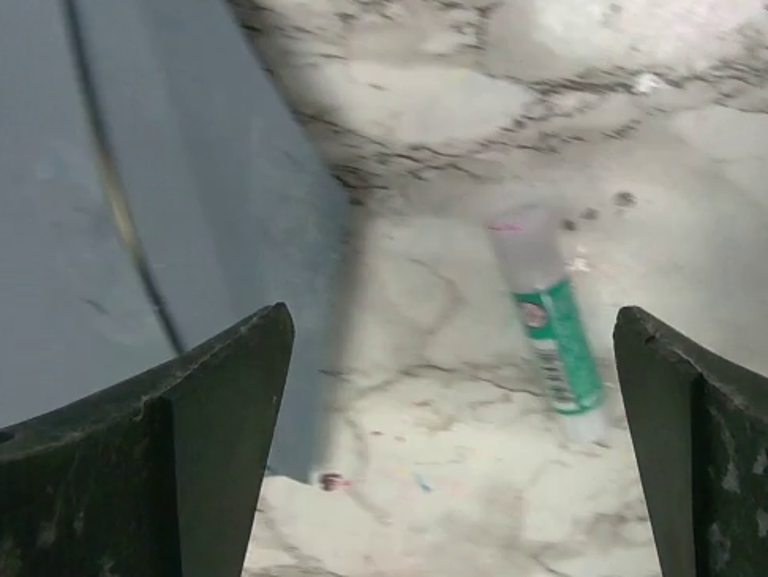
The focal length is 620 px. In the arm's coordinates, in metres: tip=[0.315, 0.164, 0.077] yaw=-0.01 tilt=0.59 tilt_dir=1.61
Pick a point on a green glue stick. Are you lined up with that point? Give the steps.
Green glue stick: pixel (523, 233)
Spot straight below the gripper: (463, 247)
Error right in the picture ≈ 0.020 m
Error up in the picture ≈ 0.004 m
Picture right, in the arm's axes = (cos(yaw), sin(yaw)) = (cos(-0.01), sin(-0.01)) = (1.000, -0.010)
Picture up, in the arm's axes = (-sin(yaw), cos(yaw)) = (0.010, 1.000)
Move = error right * picture right + error up * picture up = 0.020 * (1.000, -0.010) + 0.004 * (0.010, 1.000) = (0.020, 0.004) m
Target = tip + move = (0.315, 0.164) + (0.020, 0.004) = (0.335, 0.168) m
Distance to move = sqrt(0.020^2 + 0.004^2) = 0.02040 m
Lined up (within 0.02 m)? 0.02040 >= 0.02, so no
